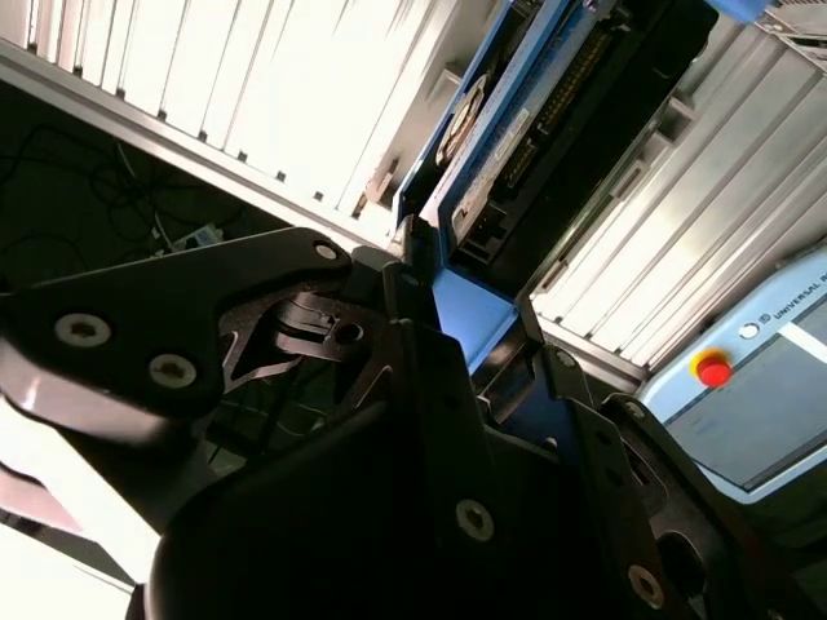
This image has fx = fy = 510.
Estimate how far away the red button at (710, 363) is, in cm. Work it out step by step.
Actual span ≈ 3.6 cm
Endpoints: (700, 351), (724, 381)
Span in the image = sqrt((724 - 700)^2 + (381 - 351)^2) = 38 px
Depth = focal length * actual span / span in the image = 510 * 3.6 / 38 = 48.3 cm
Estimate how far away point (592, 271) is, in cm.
51.3
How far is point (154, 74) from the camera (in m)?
0.448
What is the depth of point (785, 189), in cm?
45.7
